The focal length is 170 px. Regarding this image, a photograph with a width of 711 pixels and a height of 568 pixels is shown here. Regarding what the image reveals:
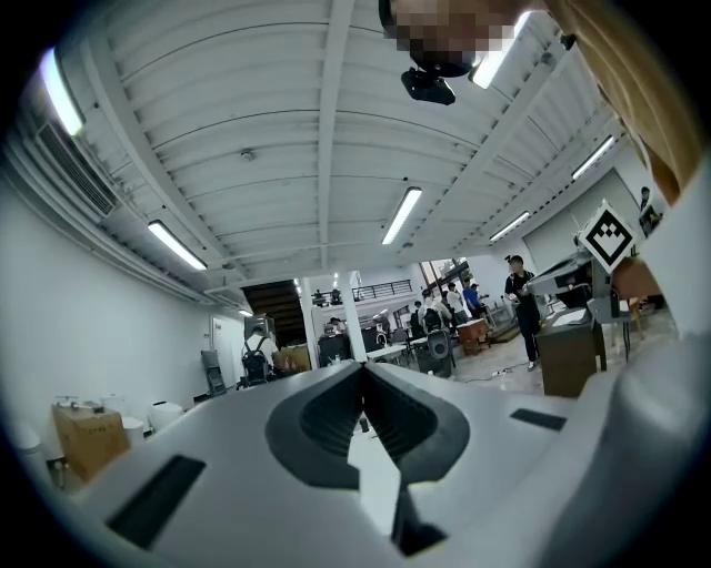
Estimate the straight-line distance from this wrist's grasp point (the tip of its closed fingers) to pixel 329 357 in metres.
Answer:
3.208

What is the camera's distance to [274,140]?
1126 millimetres

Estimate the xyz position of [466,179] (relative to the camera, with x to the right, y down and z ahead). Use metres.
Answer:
(1.458, -1.396, 1.825)

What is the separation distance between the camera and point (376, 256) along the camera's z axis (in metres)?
3.625

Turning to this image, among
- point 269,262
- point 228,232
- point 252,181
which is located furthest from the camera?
point 269,262

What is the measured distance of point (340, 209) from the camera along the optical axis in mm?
2133

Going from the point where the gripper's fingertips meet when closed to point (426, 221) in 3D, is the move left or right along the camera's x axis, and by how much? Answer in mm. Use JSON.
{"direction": "right", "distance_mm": 1162}

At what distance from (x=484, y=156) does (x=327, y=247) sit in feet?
8.396

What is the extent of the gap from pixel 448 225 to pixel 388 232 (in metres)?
1.502

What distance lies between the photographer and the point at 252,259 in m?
2.685

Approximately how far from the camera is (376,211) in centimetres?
231.5

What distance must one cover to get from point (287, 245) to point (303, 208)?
33.12 inches

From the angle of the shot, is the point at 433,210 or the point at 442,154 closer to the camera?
the point at 442,154

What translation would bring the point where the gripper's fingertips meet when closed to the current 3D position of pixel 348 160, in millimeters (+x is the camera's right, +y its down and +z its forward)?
(-108, -1308, 1389)

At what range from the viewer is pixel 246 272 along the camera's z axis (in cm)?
288.1

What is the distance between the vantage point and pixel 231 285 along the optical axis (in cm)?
287.2

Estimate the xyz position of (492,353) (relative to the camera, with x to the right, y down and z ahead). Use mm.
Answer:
(2773, 1472, 2758)

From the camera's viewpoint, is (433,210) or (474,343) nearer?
(433,210)

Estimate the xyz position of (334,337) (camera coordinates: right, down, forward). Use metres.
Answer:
(-0.444, 1.077, 3.129)

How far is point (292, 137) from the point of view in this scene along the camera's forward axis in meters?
1.148

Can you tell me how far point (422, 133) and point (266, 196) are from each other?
5.971ft

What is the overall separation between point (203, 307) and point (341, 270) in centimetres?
349.6

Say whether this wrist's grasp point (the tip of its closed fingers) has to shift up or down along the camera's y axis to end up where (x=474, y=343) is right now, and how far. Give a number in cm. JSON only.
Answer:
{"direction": "down", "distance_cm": 132.9}

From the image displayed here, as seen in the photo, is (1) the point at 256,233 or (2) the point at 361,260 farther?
(2) the point at 361,260

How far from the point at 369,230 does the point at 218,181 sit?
2.165m

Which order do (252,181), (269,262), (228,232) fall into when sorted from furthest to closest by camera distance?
1. (269,262)
2. (228,232)
3. (252,181)

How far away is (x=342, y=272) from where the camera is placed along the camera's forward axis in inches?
134.55
